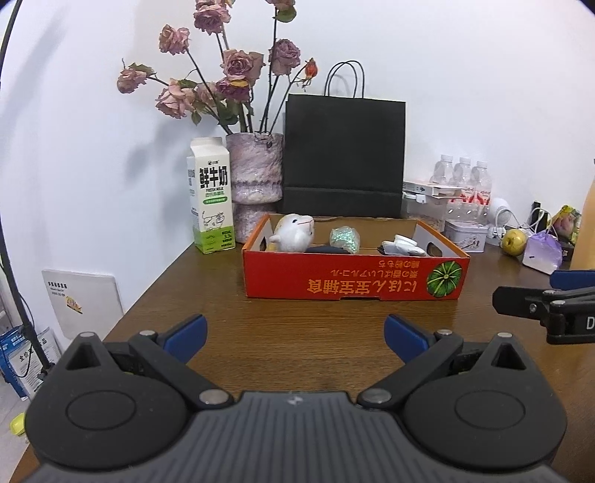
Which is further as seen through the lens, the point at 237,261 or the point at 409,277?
the point at 237,261

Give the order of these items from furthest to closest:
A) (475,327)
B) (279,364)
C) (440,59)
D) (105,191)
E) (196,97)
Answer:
(105,191), (440,59), (196,97), (475,327), (279,364)

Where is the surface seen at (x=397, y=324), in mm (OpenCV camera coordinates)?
(48, 37, 122)

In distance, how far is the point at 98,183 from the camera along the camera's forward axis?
657mm

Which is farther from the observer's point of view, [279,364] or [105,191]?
[105,191]

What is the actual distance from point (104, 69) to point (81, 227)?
1.657ft

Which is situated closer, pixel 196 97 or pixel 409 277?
pixel 409 277

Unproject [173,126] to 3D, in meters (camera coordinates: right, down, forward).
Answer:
(-0.316, -0.314, 0.615)

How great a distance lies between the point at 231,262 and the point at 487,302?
0.449 metres

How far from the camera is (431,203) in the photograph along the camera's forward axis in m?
0.561

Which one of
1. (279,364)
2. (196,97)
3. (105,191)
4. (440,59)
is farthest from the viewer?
(105,191)

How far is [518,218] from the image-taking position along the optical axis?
67.8cm

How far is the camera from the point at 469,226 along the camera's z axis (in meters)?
0.564

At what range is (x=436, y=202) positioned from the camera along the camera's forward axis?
21.58 inches

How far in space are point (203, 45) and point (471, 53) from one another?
0.738 m

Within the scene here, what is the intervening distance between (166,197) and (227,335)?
51.7 centimetres

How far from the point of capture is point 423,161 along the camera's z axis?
0.640 metres

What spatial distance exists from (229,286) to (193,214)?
21.3 centimetres

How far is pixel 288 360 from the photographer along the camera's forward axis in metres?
0.264

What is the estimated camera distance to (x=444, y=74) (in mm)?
555

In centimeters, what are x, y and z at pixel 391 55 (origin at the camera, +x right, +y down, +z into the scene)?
(24.2, -48.8, 54.9)

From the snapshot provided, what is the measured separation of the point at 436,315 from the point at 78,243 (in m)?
1.001

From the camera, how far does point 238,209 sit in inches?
23.02
